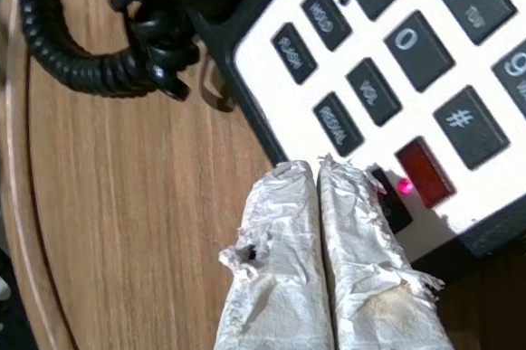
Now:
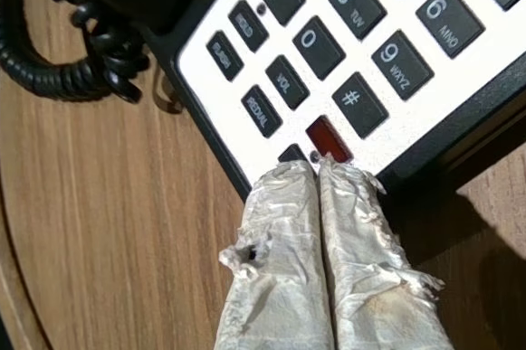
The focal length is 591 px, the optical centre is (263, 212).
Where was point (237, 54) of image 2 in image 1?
[310, 53]
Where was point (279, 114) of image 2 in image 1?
[361, 130]
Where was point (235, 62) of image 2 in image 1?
[307, 63]
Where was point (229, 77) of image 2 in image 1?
[299, 80]
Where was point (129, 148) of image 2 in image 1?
[172, 151]
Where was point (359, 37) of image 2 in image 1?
[477, 41]
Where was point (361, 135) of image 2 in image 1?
[469, 165]
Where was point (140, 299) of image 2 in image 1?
[182, 321]
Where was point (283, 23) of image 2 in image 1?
[373, 17]
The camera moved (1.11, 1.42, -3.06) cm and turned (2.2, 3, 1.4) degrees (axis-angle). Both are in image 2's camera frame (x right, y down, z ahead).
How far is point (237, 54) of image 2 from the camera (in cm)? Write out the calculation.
In image 1: (310, 53)
Lens distortion: small
With the camera's turn undone = (310, 53) rotated by (-2.2, -3, -1.4) degrees = (275, 77)
Parallax in x = 275 - 237 = 38 px
Pixels from centre = 275 - 263 = 12 px
Depth = (focal length * move right - pixels from centre * move ahead) / parallax = (591 * 1.11 - 12 * (-3.06)) / 38 = (656.01 - (-36.72)) / 38 = 692.73 / 38 = 18.2 cm
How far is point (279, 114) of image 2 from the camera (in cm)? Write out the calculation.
In image 1: (361, 130)
Lens distortion: small
With the camera's turn undone = (361, 130) rotated by (-2.2, -3, -1.4) degrees = (327, 152)
Parallax in x = 327 - 279 = 48 px
Pixels from centre = 327 - 263 = 64 px
Depth = (focal length * move right - pixels from centre * move ahead) / parallax = (591 * 1.11 - 64 * (-3.06)) / 48 = (656.01 - (-195.84)) / 48 = 851.85 / 48 = 17.7 cm
